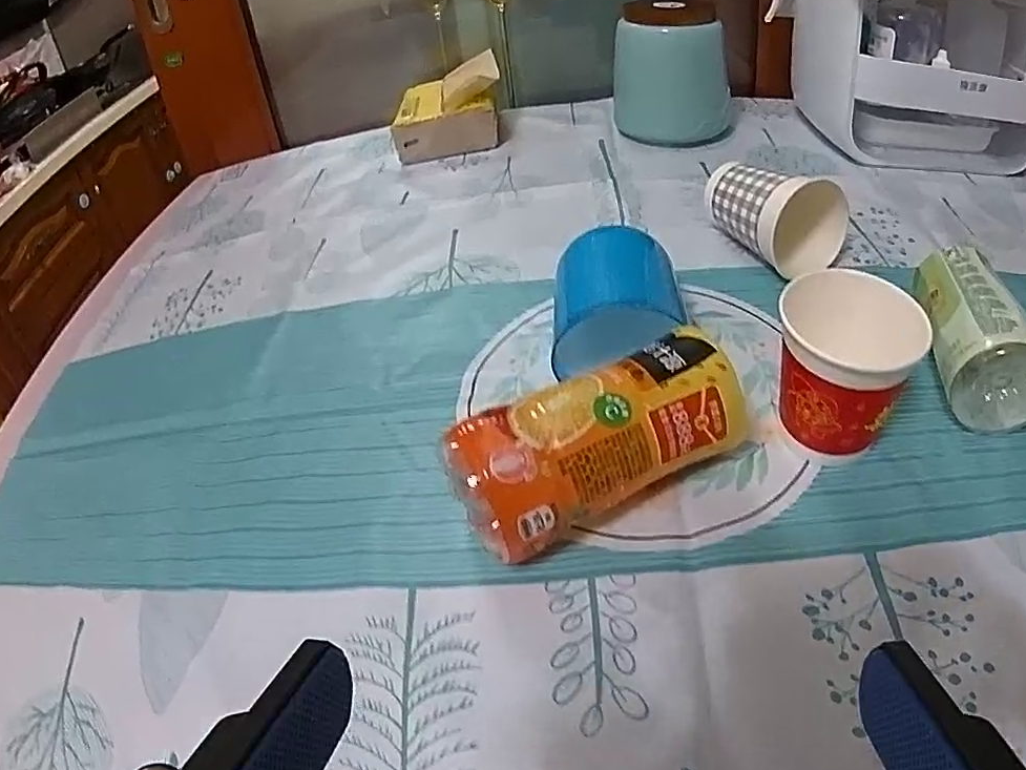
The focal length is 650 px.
- gripper aperture needed for the orange juice bottle?
- About 5.4 cm.
- Say the depth of the blue cup located at (616, 290).
- The depth is 30.1 cm.
- How far away from the viewer does the tissue box located at (447, 115) sit?
- Approximately 52.9 cm.
